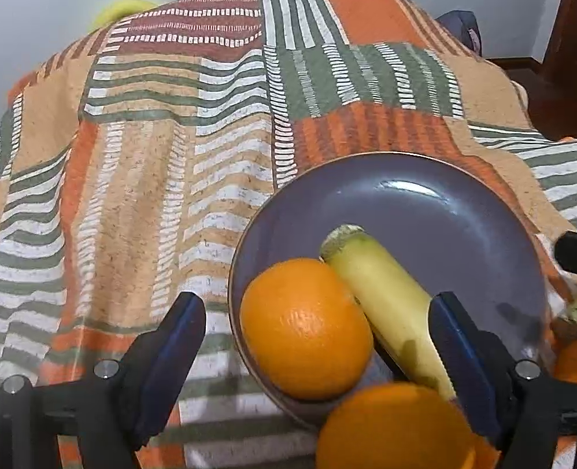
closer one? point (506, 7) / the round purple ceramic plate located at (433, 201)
round purple ceramic plate located at (433, 201)
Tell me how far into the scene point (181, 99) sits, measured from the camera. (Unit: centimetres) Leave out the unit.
32.3
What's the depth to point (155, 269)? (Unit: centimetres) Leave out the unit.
23.5
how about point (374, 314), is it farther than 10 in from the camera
No.
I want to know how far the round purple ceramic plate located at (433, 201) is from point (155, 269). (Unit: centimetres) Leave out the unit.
19.8
